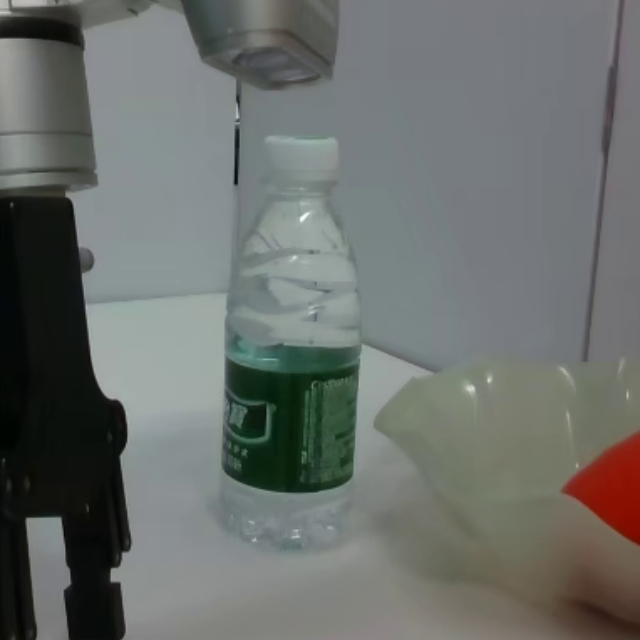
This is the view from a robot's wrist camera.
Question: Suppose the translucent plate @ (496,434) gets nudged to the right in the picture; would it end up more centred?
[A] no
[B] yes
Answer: A

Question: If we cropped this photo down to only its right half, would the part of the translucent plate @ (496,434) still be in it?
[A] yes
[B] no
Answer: A

